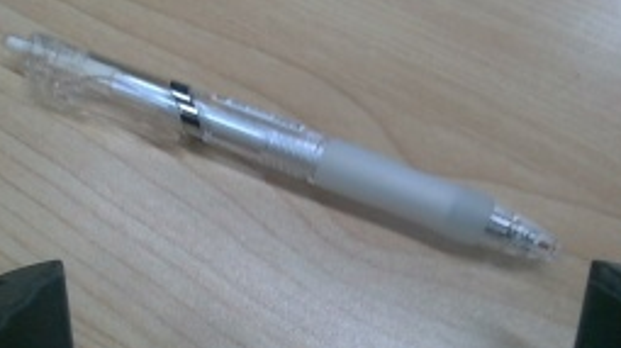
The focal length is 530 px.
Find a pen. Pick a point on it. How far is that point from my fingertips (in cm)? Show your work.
Where the fingertips would meet: pixel (316, 278), depth: about 11.2 cm
Pen: pixel (84, 83), depth: about 13.6 cm
Ahead = object depth - fingertip depth = 13.6 - 11.2 = 2.4 cm
Right of the fingertips: about -5.8 cm
Down from the fingertips: about -4.9 cm
Straight-line distance = sqrt(ahead^2 + right^2 + down^2) = sqrt(2.4^2 + (-5.8)^2 + (-4.9)^2) = 8.0 cm
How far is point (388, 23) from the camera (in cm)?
15.2
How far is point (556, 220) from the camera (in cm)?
12.2
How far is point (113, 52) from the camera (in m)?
0.151
